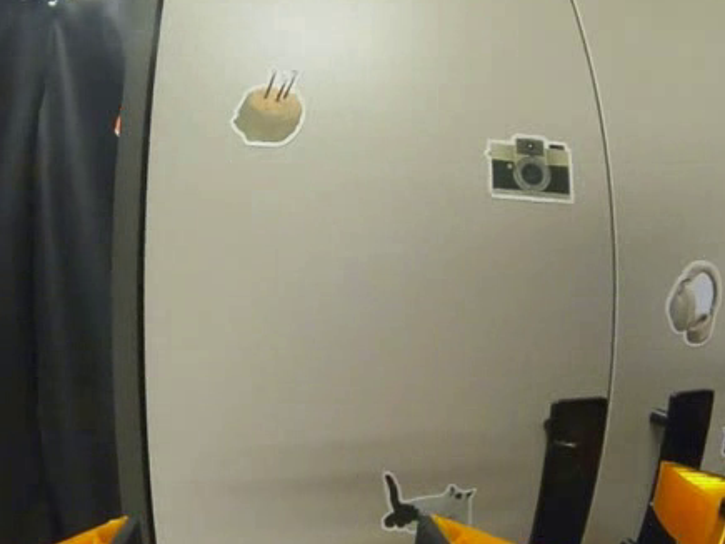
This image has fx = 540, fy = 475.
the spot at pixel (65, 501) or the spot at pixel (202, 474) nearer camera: spot at pixel (202, 474)
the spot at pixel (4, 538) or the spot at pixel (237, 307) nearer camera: spot at pixel (237, 307)
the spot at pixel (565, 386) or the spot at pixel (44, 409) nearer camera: spot at pixel (565, 386)
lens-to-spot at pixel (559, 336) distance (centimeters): 26.3
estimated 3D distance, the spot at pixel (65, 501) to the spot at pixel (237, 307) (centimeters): 73.6
